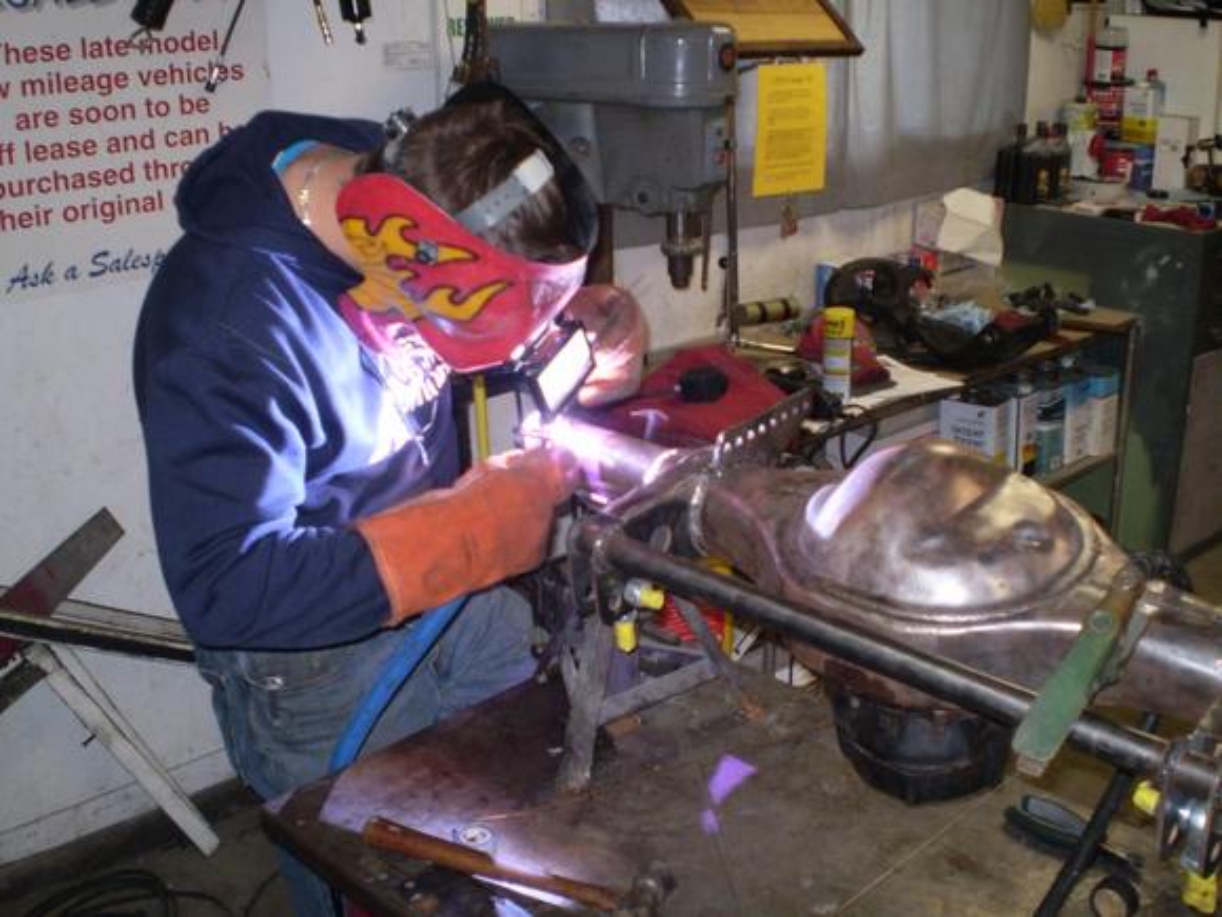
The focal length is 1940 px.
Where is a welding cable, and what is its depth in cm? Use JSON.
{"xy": [392, 679], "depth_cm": 228.4}
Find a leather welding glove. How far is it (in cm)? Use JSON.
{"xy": [468, 530], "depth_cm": 222.5}
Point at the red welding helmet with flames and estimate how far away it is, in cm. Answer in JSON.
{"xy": [464, 262], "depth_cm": 222.6}
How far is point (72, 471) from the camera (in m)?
3.131
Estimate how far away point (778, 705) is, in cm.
232.3
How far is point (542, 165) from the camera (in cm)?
222.6
